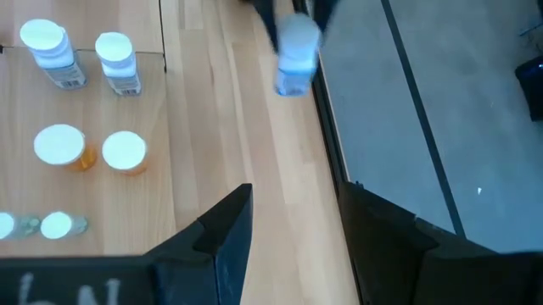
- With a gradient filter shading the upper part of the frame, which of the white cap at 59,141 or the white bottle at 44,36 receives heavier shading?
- the white bottle
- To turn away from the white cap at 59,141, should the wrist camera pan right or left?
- right
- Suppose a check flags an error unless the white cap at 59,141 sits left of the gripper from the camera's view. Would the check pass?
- yes
